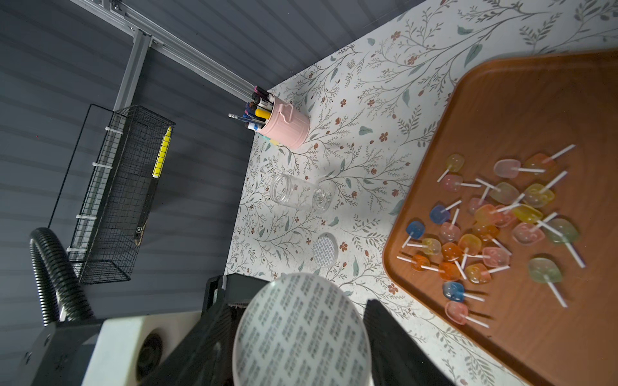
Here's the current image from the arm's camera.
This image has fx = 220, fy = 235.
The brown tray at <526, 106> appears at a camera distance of 10.0 inches.
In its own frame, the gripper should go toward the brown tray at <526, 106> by 10.4 inches right and 2.2 inches up.
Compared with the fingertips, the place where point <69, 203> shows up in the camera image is higher.
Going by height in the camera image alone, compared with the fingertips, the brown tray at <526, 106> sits higher.
